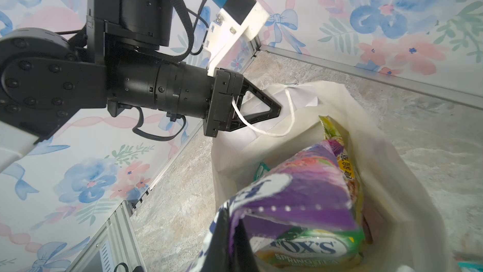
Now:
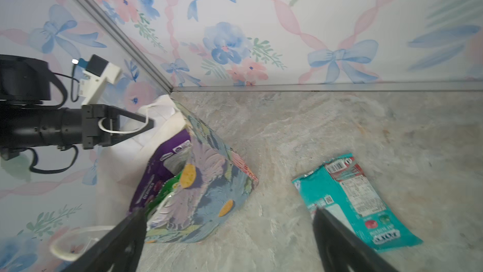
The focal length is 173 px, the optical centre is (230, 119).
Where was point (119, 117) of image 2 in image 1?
[246, 93]
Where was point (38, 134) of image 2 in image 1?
[153, 96]
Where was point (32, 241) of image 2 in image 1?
[114, 167]
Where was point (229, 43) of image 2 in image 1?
[403, 2]
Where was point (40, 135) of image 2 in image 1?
[154, 97]
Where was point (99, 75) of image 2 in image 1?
[239, 22]
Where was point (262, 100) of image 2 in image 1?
[409, 105]
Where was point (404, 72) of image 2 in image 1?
out of view
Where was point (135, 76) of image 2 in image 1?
hidden
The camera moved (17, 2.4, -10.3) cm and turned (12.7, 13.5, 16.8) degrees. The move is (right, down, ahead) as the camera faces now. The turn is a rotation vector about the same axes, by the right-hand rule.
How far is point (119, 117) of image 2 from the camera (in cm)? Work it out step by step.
Match in image 1: (246, 93)
Lens distortion: small
With the camera's turn undone = (246, 93) rotated by (-12.7, -13.5, -16.8) degrees = (203, 134)
Shift in x = 203 - 119 = 84 px
Pixels from centre = 203 - 230 = -27 px
Depth = (focal length × move right - pixels from centre × move ahead) / shift = (173 × 17 - (-27) × (-10.3)) / 84 = (2941 - 278.1) / 84 = 2662.9 / 84 = 31.7 cm
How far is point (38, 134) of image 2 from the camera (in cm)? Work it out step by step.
Match in image 1: (153, 96)
Lens distortion: small
With the camera's turn undone = (153, 96) rotated by (-12.7, -13.5, -16.8) degrees = (98, 167)
Shift in x = 98 - 38 = 60 px
Pixels from centre = 98 - 230 = -132 px
Depth = (focal length × move right - pixels from centre × move ahead) / shift = (173 × 17 - (-132) × (-10.3)) / 60 = (2941 - 1359.6) / 60 = 1581.4 / 60 = 26.4 cm
